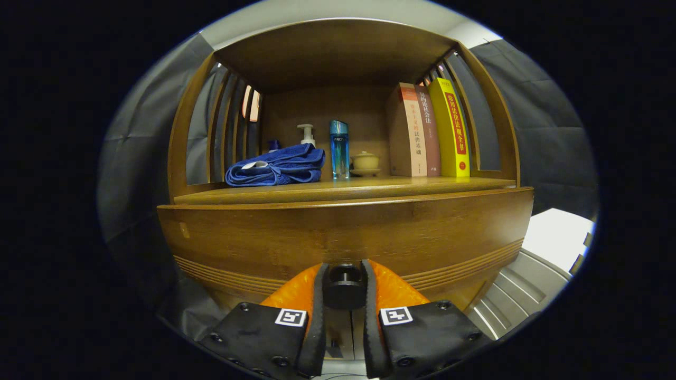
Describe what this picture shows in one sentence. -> A gripper with orange and black fingers is in front of a wooden cabinet whose open shelf holds a blue towel, bottles, a small lidded pot and some thick books.
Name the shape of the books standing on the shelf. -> Rectangular blocks
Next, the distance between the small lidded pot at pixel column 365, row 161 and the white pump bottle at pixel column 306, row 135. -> 219 millimeters
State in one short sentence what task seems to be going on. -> The gripper seems to be approaching a wooden cabinet, perhaps to handle something on or in it.
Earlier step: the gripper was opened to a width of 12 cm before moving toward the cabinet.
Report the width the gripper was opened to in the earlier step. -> The gripper was opened to 12 cm.
